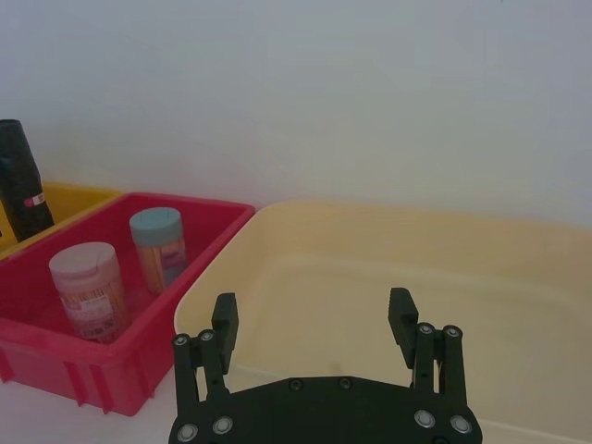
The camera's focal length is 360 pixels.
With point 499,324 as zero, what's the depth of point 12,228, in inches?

~4.3 inches

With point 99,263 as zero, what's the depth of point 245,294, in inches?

~2.3 inches

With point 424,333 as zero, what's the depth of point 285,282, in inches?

~9.4 inches

